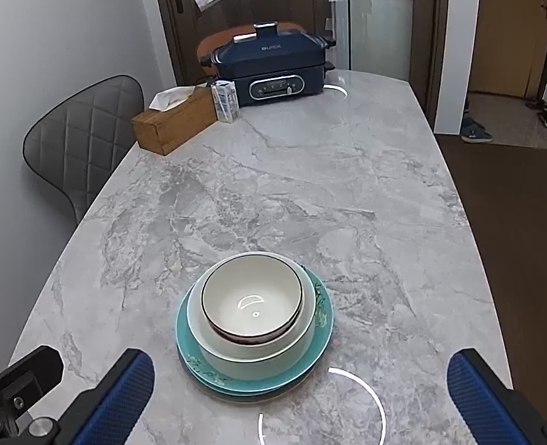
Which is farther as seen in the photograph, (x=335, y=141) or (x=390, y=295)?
(x=335, y=141)

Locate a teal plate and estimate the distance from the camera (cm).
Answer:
(322, 318), 44.0 cm

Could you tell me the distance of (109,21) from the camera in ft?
4.632

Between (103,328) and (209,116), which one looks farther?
(209,116)

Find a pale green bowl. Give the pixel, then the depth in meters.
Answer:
[240,353], 0.373 meters

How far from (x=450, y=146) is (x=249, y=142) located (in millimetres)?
1828

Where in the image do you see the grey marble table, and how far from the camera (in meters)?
(299,195), 0.683 meters

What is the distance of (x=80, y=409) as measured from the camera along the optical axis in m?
0.078

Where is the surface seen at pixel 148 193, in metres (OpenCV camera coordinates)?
(-0.275, -0.067, 0.757)

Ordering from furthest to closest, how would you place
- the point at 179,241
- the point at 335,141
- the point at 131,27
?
the point at 131,27 > the point at 335,141 > the point at 179,241

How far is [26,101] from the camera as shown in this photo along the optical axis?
3.165 feet

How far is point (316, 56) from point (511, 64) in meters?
2.925

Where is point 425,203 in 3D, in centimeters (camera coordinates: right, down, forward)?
(28.4, -3.9, 63.0)

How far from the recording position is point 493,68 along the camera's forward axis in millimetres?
2690

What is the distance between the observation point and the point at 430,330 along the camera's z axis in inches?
17.39

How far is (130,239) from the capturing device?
653 millimetres

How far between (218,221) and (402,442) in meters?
0.478

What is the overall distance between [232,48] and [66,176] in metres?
0.648

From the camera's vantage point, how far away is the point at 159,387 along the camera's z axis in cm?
43.0

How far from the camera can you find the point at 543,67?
2.566 m
